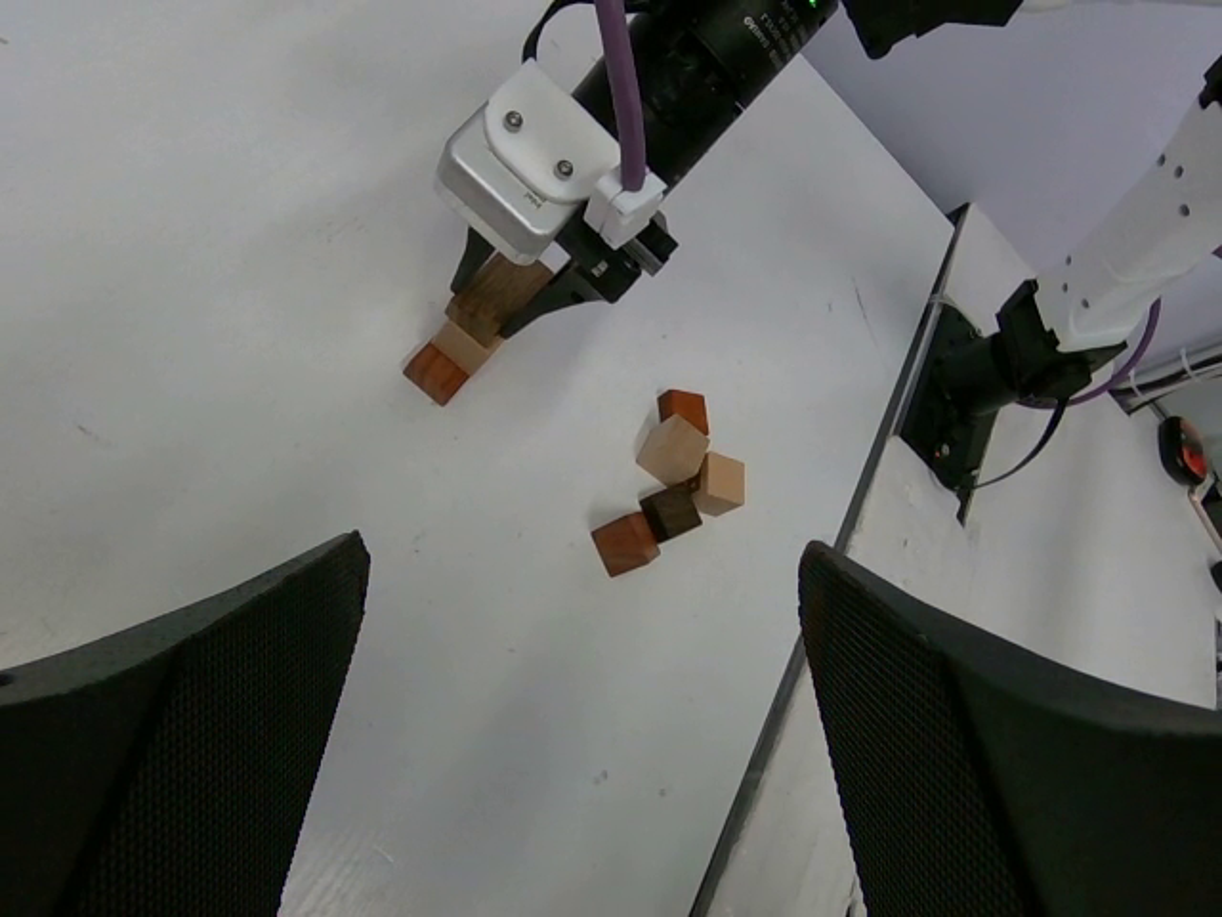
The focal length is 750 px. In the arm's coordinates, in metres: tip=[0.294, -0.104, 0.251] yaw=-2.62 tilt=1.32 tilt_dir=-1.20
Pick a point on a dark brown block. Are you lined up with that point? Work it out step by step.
Dark brown block: pixel (625, 543)
Where the gripper would land if lowered straight down: (338, 678)
Gap right in the picture ≈ 0.147 m
Gap up in the picture ≈ 0.085 m
Picture right, in the arm's axes = (cos(yaw), sin(yaw)) = (cos(-2.62), sin(-2.62)) = (-0.867, -0.498)
Picture up, in the arm's axes = (-sin(yaw), cos(yaw)) = (0.498, -0.867)
Move = gap right × picture right + gap up × picture up = 0.147 × (-0.867, -0.498) + 0.085 × (0.498, -0.867) = (-0.085, -0.147) m
New position = tip + move = (0.294, -0.104) + (-0.085, -0.147) = (0.209, -0.251) m
Distance to move = √((-0.085)² + (-0.147)²) = 0.170 m
Lined up (within 0.02 m)? 0.170 ≥ 0.02, so no
